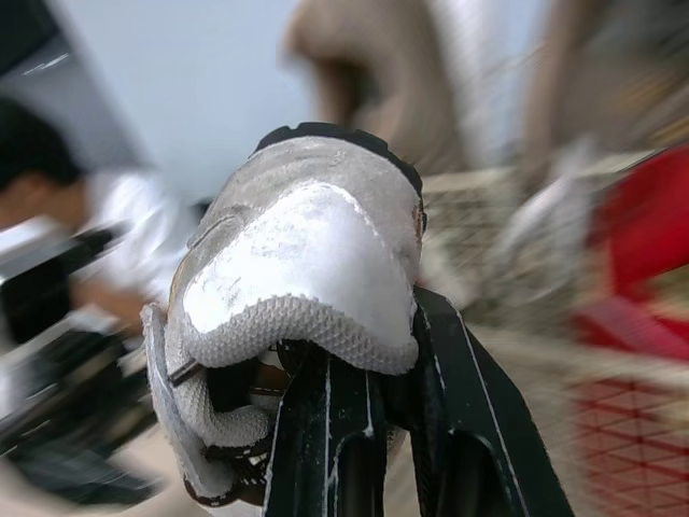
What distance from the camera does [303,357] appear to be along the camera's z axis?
68 mm

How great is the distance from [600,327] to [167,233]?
2.561ft

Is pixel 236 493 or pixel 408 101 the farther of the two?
pixel 408 101

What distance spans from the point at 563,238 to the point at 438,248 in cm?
8.0

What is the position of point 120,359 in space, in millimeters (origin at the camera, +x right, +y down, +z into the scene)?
(-112, 49, 209)

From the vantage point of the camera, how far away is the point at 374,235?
0.066 metres

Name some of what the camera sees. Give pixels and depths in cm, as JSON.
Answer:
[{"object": "white shoe", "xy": [308, 269], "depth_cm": 5.7}]

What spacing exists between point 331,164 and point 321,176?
0.033 ft

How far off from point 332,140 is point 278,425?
0.067 metres

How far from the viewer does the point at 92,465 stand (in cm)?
15.3

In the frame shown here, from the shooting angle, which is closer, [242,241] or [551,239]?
[242,241]

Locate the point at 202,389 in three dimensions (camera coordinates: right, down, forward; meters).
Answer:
(-0.023, 0.021, 0.069)

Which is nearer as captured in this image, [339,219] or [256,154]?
[339,219]

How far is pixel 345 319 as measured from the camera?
0.057 meters

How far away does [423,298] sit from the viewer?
0.080m

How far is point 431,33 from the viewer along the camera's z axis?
0.733 feet

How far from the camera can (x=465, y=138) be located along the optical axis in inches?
9.30

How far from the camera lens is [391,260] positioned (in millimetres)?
67
